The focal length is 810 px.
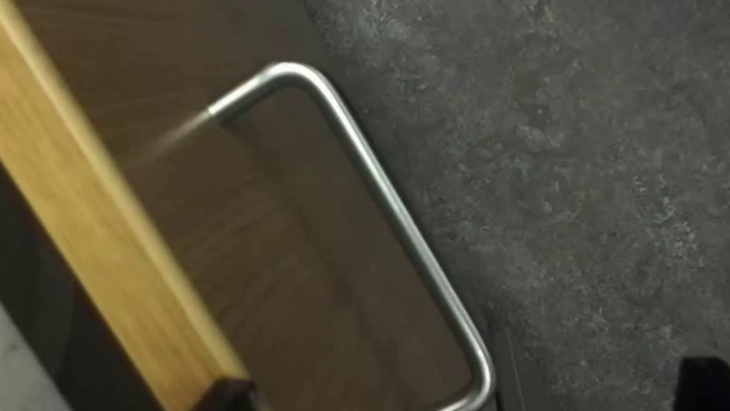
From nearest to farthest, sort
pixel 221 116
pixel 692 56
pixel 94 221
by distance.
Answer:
pixel 94 221 < pixel 221 116 < pixel 692 56

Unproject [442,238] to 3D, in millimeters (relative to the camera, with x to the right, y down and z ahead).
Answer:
(87, 39, 947)

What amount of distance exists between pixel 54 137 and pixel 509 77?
0.813m

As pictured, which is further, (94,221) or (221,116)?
(221,116)

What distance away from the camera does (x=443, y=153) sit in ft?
3.066

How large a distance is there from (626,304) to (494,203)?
18.7cm

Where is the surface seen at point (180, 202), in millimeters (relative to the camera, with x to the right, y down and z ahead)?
(-37, -1, 162)

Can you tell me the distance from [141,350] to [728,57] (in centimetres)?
87.2

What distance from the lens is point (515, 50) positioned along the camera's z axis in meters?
0.912

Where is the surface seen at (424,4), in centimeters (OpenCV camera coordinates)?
(6.2, -21.5, 91.5)

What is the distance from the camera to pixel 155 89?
183mm

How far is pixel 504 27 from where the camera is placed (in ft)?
2.987

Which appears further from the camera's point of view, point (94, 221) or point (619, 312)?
point (619, 312)

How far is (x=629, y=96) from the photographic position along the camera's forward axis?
2.977 ft

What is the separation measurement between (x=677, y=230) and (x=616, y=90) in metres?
0.166

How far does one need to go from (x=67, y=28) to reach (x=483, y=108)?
792mm

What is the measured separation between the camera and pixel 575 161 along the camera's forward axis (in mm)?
922

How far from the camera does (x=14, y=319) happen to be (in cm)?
15.1

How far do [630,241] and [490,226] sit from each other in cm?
15.1

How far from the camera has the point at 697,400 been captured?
15.3cm

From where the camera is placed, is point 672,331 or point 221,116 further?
point 672,331

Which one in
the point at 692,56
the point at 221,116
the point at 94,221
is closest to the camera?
the point at 94,221

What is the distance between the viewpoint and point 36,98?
140mm
